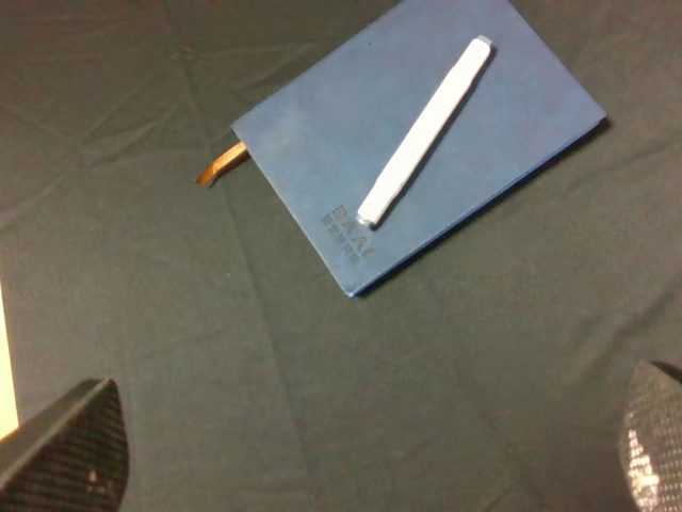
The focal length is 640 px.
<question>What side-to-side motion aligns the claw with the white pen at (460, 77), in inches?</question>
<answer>right by 3in</answer>
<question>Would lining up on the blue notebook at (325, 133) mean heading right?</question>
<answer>no</answer>
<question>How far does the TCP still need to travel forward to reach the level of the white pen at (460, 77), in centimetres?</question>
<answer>roughly 34cm</answer>
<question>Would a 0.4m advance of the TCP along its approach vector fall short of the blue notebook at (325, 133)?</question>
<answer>no</answer>
